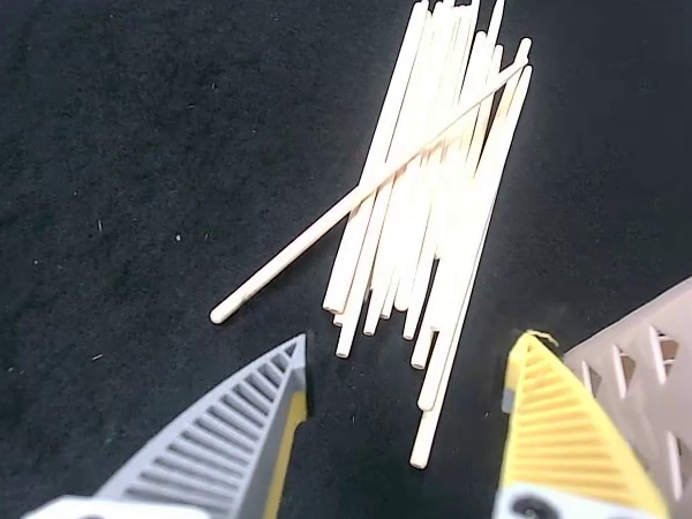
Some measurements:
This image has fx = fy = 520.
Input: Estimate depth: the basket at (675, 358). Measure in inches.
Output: 5.0 in
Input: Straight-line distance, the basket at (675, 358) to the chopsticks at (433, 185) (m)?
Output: 0.126 m
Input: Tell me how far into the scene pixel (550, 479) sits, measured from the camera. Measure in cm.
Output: 9.3 cm
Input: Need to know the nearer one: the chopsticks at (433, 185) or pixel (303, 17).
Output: the chopsticks at (433, 185)
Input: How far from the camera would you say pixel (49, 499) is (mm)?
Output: 160 mm
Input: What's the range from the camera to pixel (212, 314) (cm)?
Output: 19.2 cm
